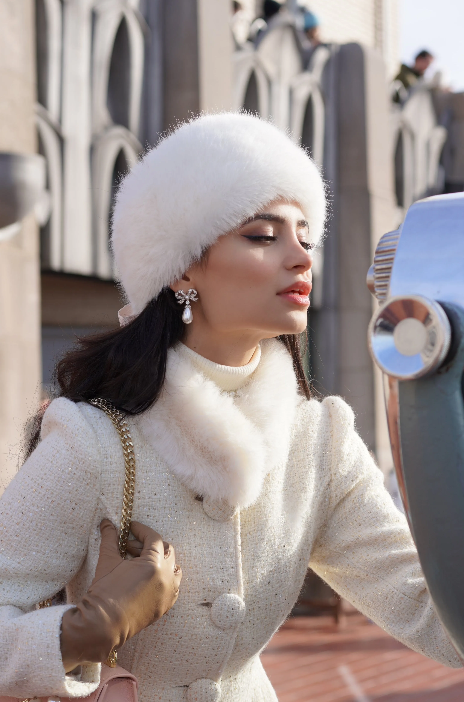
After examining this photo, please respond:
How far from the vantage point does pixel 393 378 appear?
0.92 m

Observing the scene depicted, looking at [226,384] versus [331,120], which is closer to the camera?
[226,384]

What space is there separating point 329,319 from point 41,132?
3.23 meters

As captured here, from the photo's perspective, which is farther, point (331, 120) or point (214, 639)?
point (331, 120)

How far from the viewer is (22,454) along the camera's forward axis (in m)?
3.67

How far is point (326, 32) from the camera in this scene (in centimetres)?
1298

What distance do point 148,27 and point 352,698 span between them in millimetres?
4613

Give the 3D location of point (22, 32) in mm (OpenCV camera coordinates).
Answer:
(-1160, -1759, 4281)

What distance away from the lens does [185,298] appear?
5.43ft

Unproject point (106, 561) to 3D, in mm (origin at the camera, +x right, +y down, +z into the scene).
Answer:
(-214, 358, 1318)

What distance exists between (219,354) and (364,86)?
6148 millimetres

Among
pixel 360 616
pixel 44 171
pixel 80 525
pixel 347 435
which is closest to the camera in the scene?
pixel 80 525

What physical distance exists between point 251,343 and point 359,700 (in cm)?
340

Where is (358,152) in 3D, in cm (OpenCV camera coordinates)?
(116, -182, 712)

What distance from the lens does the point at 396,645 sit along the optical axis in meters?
5.48

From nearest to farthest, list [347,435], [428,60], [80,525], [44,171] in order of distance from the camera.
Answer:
1. [80,525]
2. [347,435]
3. [44,171]
4. [428,60]

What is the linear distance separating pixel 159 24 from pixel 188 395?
15.5ft

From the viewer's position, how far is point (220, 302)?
157 centimetres

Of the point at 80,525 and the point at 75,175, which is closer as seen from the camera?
the point at 80,525

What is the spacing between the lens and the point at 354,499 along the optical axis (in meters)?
1.66

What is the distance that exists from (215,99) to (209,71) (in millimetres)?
196

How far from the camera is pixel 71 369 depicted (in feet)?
5.69

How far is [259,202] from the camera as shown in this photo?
1566mm
